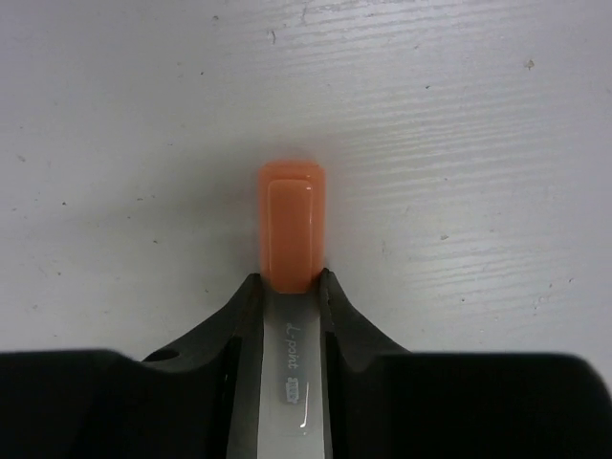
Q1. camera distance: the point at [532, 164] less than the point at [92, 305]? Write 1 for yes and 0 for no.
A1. 1

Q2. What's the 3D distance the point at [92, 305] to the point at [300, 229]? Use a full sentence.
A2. The vector from the point at [92, 305] to the point at [300, 229] has a length of 9.9 cm.

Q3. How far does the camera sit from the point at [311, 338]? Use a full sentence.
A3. The point at [311, 338] sits 15.0 cm from the camera.

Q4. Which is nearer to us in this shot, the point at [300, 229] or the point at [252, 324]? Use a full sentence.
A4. Looking at the point at [300, 229] and the point at [252, 324], the camera sits closer to the point at [252, 324].

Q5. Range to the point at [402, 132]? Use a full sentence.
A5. In this image, the depth of the point at [402, 132] is roughly 13.0 cm.

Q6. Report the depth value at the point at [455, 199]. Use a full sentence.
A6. The distance from the camera to the point at [455, 199] comes out to 13.7 cm.

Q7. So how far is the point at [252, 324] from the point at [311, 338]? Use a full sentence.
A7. A straight line from the point at [252, 324] to the point at [311, 338] would be 6.3 cm long.

